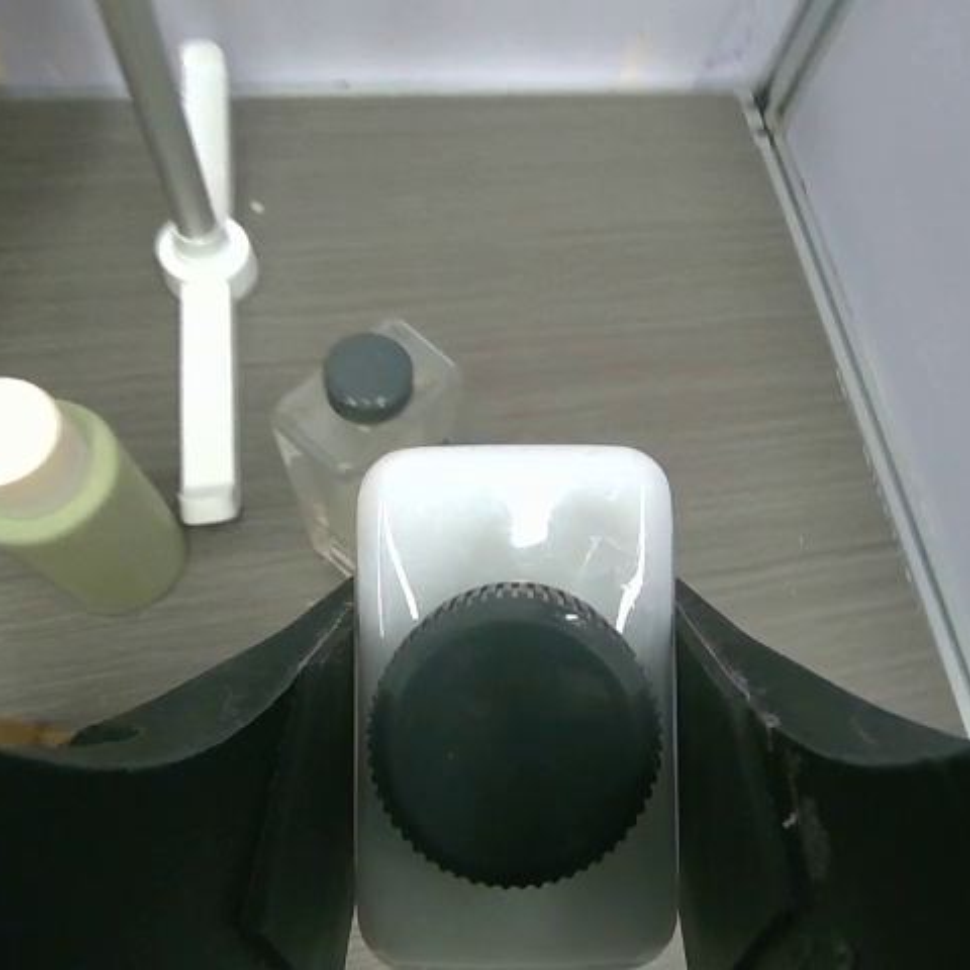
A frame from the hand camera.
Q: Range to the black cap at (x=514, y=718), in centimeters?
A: 9.5 centimeters
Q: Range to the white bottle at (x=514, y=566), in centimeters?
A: 11.4 centimeters
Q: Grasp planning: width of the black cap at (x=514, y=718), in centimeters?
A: 3.5 centimeters
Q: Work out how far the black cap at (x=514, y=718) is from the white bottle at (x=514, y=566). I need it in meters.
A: 0.025 meters
